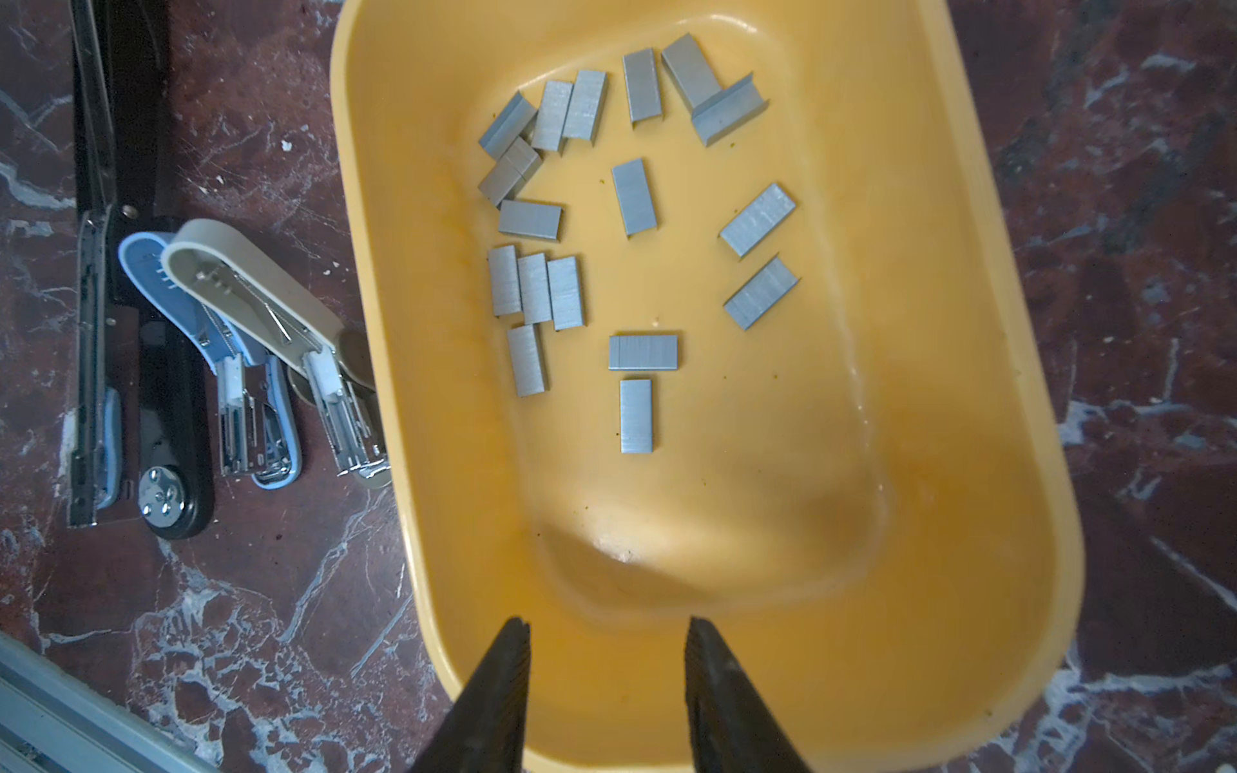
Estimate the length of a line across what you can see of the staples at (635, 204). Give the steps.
Actual size ≈ 2.7 cm
Opposite edges: (626, 163), (642, 231)
Size in the image = √((642 - 626)² + (231 - 163)²) = 70 px
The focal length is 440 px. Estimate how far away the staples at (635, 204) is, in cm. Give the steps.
Distance = focal length × actual size / size in the image = 440 × 2.7 / 70 = 17.0 cm
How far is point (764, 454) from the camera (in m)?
0.167
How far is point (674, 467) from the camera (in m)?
0.173
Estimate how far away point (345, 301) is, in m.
0.209
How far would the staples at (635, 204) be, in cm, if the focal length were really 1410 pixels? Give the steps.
Distance = focal length × actual size / size in the image = 1410 × 2.7 / 70 = 54.4 cm
